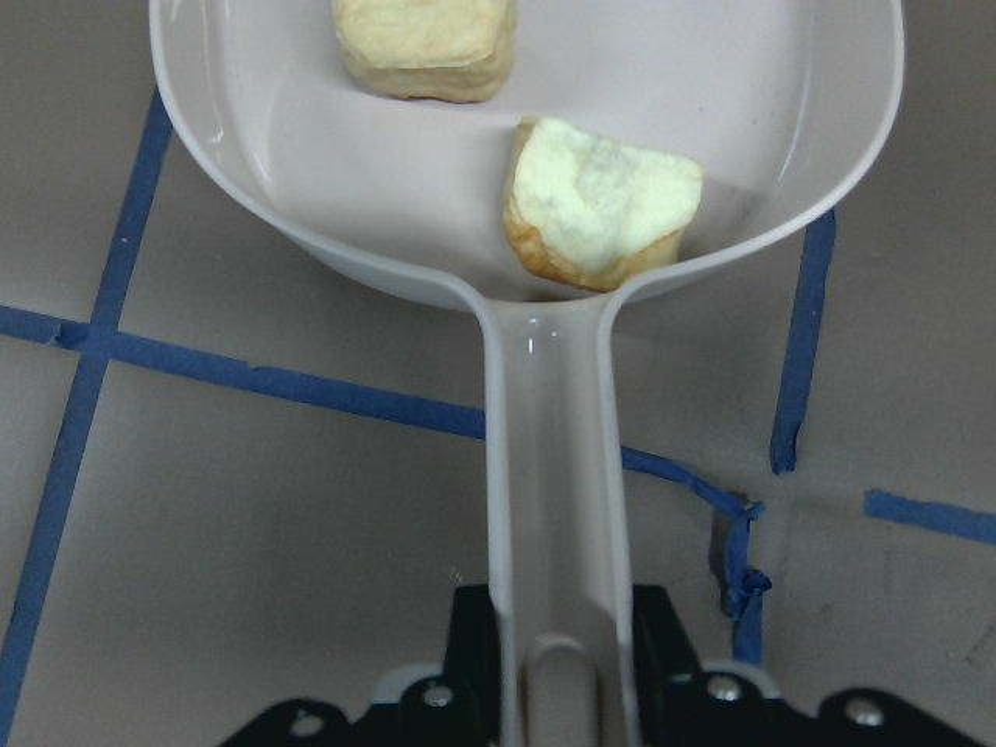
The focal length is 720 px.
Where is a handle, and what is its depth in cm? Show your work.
Pixel: (562, 584)
Endpoints: (489, 527), (624, 520)
Size in pixels = sqrt((624 - 489)^2 + (527 - 520)^2) = 135 px
Physical size: about 2.8 cm
Distance from the camera = focal length * physical size / size in pixels = 720 * 2.8 / 135 = 14.9 cm
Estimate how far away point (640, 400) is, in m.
0.25
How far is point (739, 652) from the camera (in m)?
0.23
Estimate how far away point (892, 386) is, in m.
0.25
